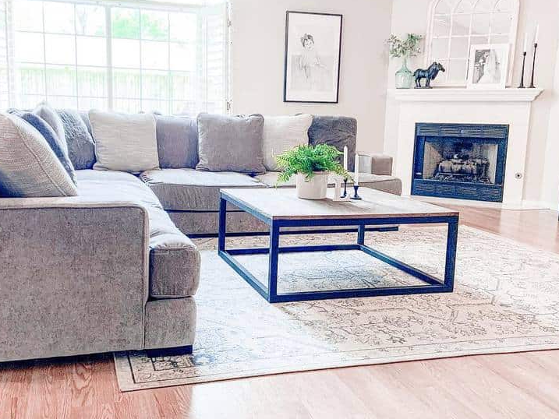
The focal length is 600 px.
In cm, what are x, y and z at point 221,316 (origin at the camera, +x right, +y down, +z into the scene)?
(-25, 46, 257)

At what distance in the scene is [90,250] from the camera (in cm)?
196

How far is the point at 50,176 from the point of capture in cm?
205

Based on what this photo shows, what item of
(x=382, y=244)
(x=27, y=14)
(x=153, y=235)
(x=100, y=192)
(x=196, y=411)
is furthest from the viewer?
(x=27, y=14)

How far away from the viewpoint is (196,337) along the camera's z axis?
2.34 metres

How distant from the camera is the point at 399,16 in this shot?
6.69 m

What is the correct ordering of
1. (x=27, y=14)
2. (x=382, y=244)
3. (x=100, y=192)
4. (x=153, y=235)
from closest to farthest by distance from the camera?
1. (x=153, y=235)
2. (x=100, y=192)
3. (x=382, y=244)
4. (x=27, y=14)

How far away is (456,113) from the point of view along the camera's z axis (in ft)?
20.6

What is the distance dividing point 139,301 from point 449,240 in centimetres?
164

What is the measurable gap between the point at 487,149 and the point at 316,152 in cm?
375

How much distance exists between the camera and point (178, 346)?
2.14 meters

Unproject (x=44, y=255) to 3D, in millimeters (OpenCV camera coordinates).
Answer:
(-757, 149, 1914)

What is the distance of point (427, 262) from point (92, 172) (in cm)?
228

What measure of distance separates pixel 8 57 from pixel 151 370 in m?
4.63

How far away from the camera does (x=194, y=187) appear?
156 inches

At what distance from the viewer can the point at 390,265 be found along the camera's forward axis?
3.50 m

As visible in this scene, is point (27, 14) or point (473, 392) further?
point (27, 14)

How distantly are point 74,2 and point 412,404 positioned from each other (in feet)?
17.8

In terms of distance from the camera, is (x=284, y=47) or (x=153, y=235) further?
(x=284, y=47)

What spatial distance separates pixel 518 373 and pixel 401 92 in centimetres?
478

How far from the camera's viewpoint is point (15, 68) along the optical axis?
19.0ft

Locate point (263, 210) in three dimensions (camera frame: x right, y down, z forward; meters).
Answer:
(-0.08, 0.01, 2.87)

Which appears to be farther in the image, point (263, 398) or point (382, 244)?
point (382, 244)
